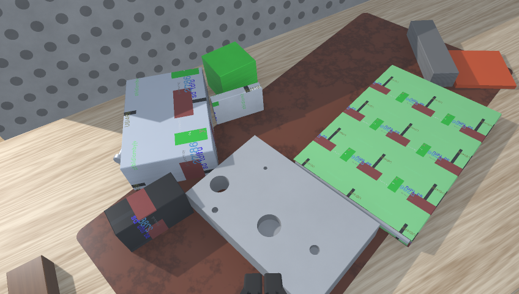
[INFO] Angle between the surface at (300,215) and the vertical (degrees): 90 deg
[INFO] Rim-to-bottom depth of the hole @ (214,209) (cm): 1cm
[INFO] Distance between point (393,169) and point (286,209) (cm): 15cm
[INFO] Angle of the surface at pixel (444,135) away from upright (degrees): 90 deg
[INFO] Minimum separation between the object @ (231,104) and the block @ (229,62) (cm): 2cm
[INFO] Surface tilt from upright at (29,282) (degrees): 90 deg
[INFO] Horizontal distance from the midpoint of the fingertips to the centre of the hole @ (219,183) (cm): 18cm
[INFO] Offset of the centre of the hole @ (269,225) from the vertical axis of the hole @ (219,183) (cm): 8cm
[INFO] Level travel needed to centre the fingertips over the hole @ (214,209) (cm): 15cm
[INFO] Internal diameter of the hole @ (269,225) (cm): 3cm
